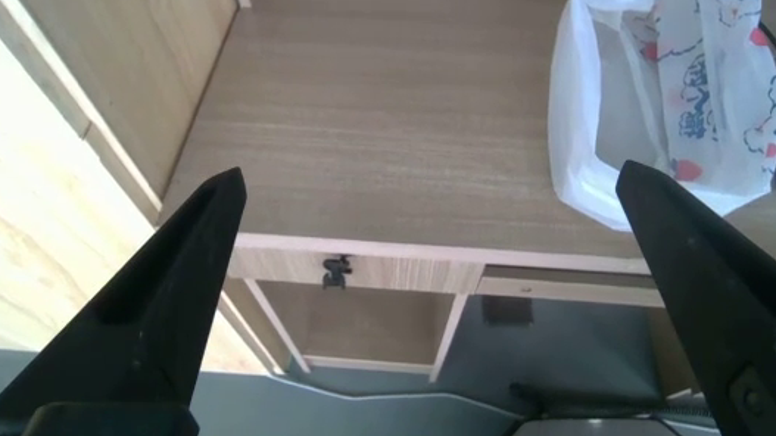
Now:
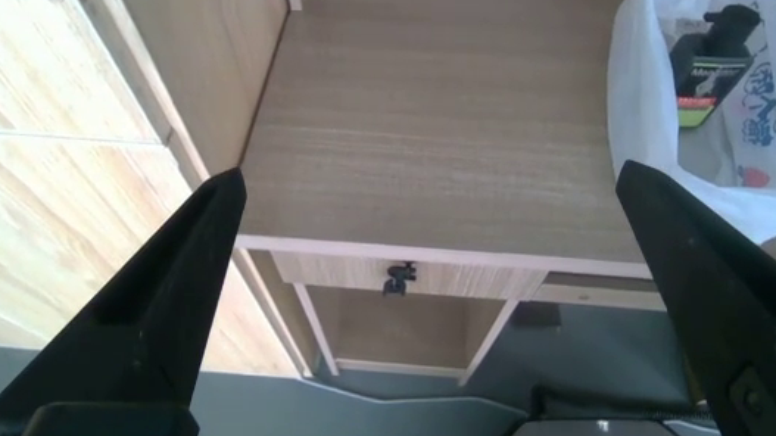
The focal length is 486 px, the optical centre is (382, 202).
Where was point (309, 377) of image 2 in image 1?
[280, 374]
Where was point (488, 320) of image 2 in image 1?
[446, 314]
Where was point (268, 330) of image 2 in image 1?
[227, 326]
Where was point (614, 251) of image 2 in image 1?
[546, 242]
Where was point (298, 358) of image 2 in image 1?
[265, 355]
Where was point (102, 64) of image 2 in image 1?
[2, 57]
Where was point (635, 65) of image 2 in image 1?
[565, 58]
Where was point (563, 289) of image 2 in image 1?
[503, 282]
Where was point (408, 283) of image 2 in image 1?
[347, 276]
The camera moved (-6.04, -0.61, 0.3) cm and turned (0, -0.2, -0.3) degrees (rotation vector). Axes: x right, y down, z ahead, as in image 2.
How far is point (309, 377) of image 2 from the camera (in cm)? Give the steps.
Match in image 1: (280, 374)
Lens distortion: small
With the camera's turn undone = (280, 374) rotated by (0, 0.2, 0.3) degrees = (281, 373)
Shift in x = 281 − 309 = -28 px
Pixels from centre = 281 − 382 = -101 px
Depth = (focal length × move right − pixels from centre × move ahead) ÷ shift = (486 × (-6.04) − (-101) × 0.3) ÷ (-28) = (-2935.44 − (-30.3)) ÷ (-28) = -2905.14 ÷ (-28) = 103.8 cm
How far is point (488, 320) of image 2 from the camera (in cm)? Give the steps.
Match in image 1: (446, 314)
Lens distortion: small
With the camera's turn undone = (446, 314) rotated by (0, 0.2, 0.3) degrees = (447, 314)
Shift in x = 447 − 488 = -41 px
Pixels from centre = 447 − 382 = 65 px
Depth = (focal length × move right − pixels from centre × move ahead) ÷ shift = (486 × (-6.04) − 65 × 0.3) ÷ (-41) = (-2935.44 − 19.5) ÷ (-41) = -2954.94 ÷ (-41) = 72.1 cm
